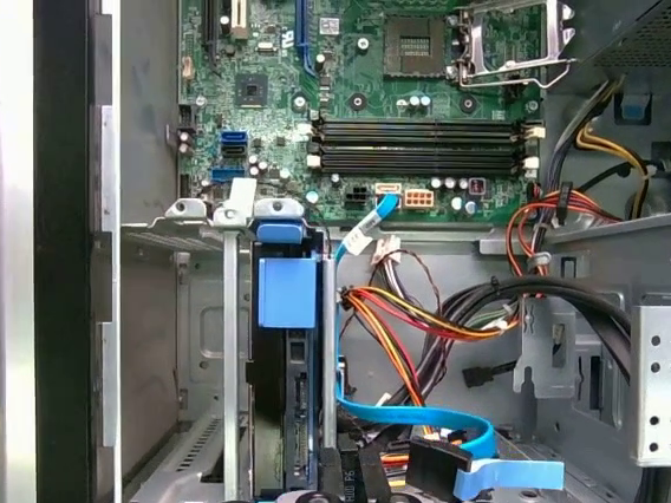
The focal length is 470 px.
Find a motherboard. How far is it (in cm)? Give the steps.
Pixel: (332, 100)
Endpoints: (180, 112), (540, 112)
Size in the image = 540 − 180 = 360 px
Actual size ≈ 24.1 cm
Depth = focal length × actual size ÷ size in the image = 470 × 24.1 ÷ 360 = 31.5 cm
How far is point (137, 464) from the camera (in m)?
0.227
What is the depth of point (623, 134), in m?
0.325
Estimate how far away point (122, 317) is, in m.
0.228
